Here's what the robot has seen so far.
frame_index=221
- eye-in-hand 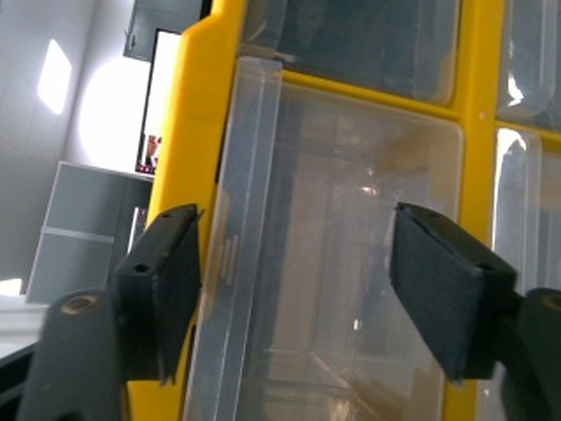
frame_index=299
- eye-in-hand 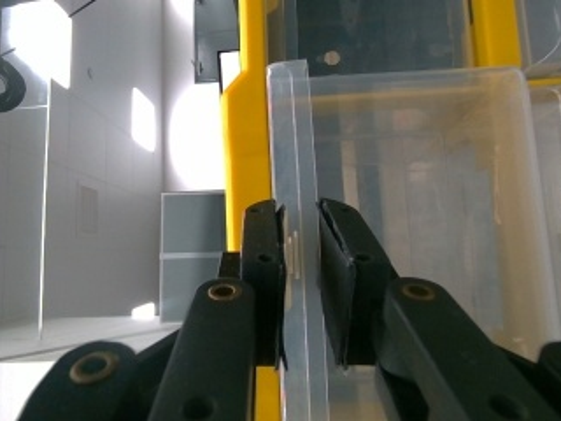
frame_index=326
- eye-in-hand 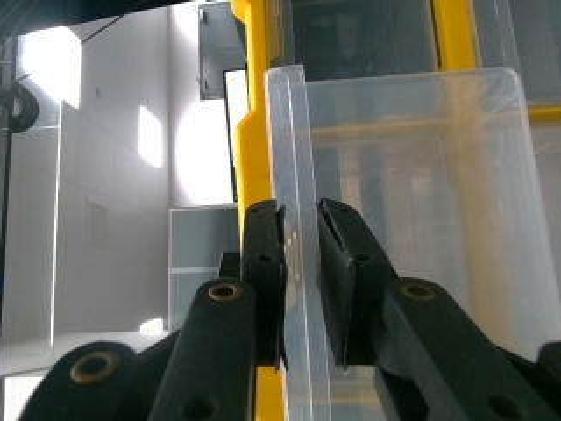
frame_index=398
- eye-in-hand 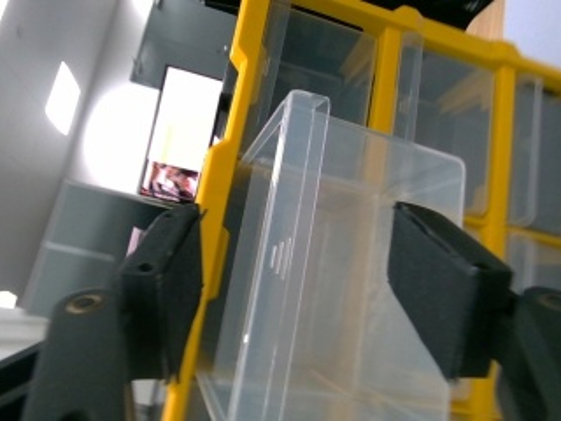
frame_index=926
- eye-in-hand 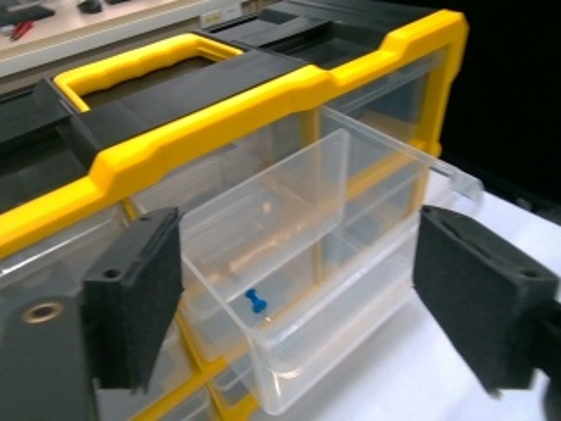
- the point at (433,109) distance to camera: 307 millimetres
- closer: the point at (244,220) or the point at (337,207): the point at (244,220)
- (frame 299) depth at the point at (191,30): 4057 millimetres
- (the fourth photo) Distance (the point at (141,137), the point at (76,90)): 728 millimetres
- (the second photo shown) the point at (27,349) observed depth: 1460 millimetres
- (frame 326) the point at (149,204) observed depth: 3507 millimetres
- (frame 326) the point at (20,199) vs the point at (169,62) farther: the point at (169,62)
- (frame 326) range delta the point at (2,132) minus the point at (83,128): -1338 millimetres
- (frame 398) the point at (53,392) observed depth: 49 millimetres
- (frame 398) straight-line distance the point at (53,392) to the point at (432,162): 147 millimetres
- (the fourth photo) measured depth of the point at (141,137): 3683 millimetres
